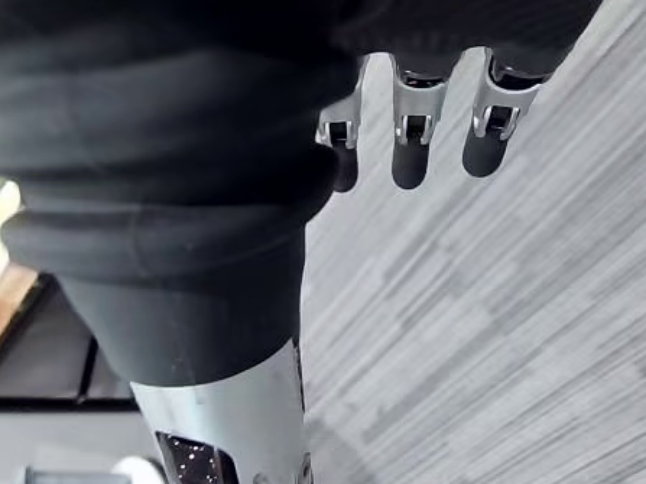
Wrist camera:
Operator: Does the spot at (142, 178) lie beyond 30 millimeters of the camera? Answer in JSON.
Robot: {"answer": true}
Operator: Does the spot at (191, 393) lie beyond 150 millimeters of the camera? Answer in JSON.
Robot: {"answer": false}
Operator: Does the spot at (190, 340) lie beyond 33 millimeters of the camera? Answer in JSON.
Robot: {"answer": true}
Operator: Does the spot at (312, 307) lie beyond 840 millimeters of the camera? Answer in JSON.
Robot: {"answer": true}
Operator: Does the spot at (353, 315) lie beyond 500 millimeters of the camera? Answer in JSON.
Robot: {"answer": true}
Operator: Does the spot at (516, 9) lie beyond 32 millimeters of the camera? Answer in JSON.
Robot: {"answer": true}
